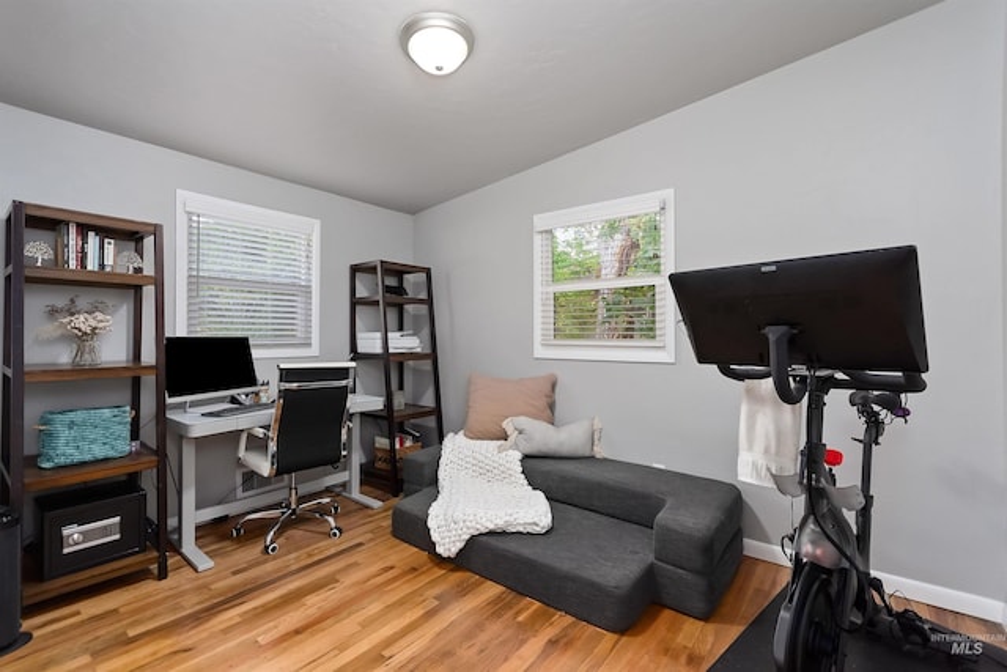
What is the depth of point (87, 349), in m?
2.365
